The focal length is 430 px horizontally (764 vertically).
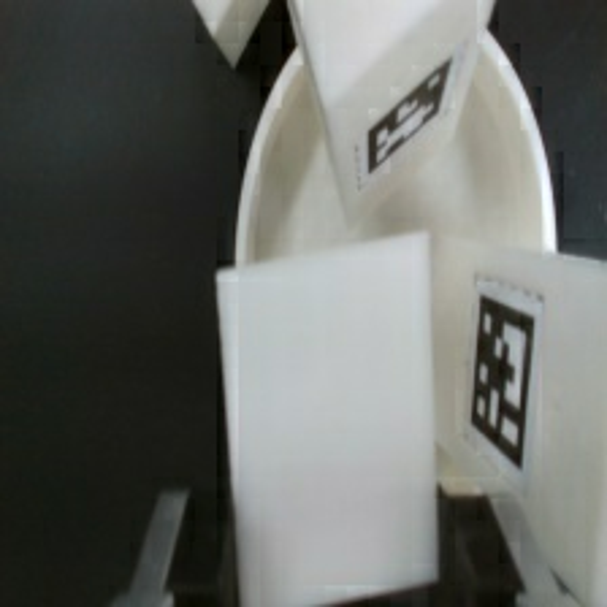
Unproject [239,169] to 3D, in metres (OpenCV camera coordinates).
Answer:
(-0.027, -0.028, 0.167)

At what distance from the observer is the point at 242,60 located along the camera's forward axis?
0.539 feet

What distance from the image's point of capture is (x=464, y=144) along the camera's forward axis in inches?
6.32

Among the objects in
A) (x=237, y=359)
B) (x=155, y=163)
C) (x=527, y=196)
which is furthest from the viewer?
(x=155, y=163)

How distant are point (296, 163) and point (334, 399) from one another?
9.1 centimetres

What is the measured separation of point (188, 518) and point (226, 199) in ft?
0.327

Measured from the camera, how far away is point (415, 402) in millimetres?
79

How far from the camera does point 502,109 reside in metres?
0.148

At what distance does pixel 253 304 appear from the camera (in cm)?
7.7

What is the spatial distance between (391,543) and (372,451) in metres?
0.011

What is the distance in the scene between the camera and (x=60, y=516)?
0.179m

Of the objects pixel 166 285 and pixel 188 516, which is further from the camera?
pixel 166 285

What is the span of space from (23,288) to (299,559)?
0.495 feet

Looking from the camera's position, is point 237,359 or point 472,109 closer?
point 237,359

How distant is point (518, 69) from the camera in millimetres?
159

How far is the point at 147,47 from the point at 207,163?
0.034m

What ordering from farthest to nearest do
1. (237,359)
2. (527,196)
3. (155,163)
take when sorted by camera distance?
(155,163) → (527,196) → (237,359)

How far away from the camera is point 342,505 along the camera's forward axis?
0.080 meters

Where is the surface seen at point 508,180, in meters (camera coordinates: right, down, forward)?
(0.071, -0.024, 0.153)

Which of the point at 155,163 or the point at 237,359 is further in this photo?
the point at 155,163

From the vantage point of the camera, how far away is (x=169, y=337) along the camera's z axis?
0.172 m

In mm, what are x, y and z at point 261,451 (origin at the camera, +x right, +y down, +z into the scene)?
(-9, 16, 79)
